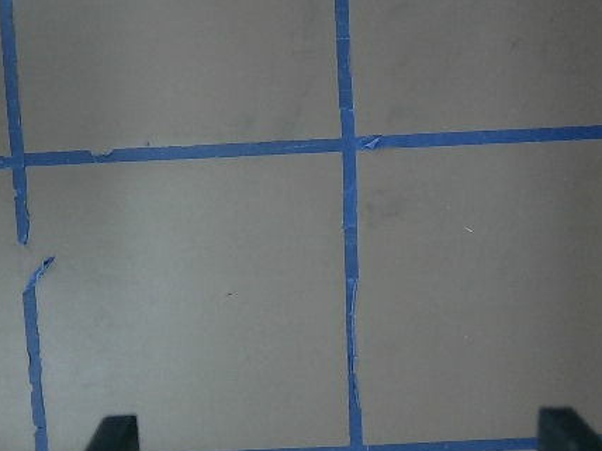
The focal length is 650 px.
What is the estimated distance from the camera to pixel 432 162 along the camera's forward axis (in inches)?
19.01

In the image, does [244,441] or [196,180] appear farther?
[244,441]

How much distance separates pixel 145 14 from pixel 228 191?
0.463ft

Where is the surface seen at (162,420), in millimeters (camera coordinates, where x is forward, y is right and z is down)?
(508, -107, 150)

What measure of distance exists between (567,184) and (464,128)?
88 mm

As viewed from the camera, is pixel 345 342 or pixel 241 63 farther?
pixel 345 342

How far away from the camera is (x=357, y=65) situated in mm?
470

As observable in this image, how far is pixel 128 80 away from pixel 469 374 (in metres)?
0.338

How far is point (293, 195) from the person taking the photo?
1.589ft

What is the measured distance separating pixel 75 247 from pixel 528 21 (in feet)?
1.218

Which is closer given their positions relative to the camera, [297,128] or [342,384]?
[297,128]

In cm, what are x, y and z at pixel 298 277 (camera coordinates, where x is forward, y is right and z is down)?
(49.4, -0.2, 3.9)

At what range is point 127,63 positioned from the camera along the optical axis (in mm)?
466

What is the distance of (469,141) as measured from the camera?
0.481 metres

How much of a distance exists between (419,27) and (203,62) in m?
0.159

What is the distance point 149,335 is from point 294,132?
18.8 centimetres

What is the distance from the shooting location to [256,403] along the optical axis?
0.508m

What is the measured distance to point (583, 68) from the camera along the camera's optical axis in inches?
18.70

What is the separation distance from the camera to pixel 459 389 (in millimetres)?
511

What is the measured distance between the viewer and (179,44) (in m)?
0.465

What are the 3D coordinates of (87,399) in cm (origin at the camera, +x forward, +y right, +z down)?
(50.4, -16.3, 13.4)
